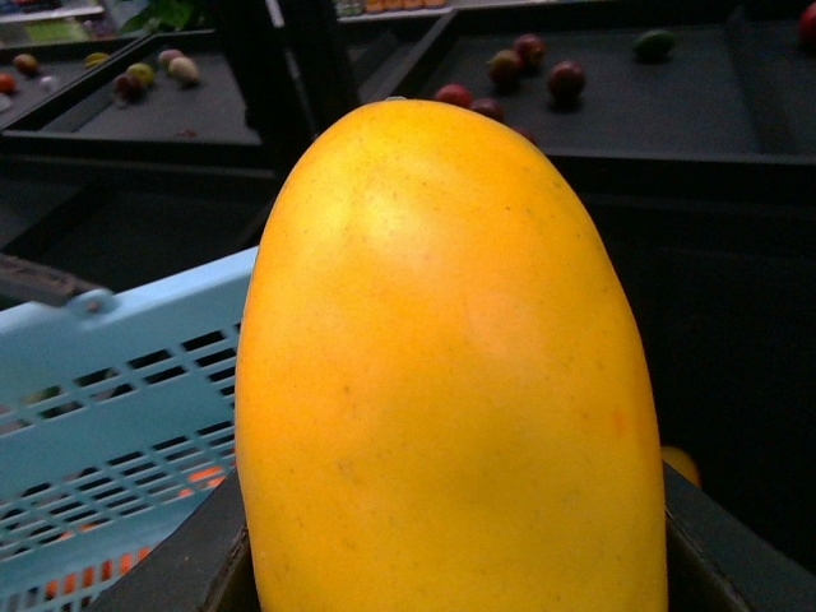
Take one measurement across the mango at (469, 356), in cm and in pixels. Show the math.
Real size ≈ 5.6 cm
Edge pixels: (237, 356), (644, 356)
Size in pixels = 644 - 237 = 407 px
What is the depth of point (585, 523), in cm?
6.1
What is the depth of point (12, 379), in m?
0.254
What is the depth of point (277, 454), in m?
0.063
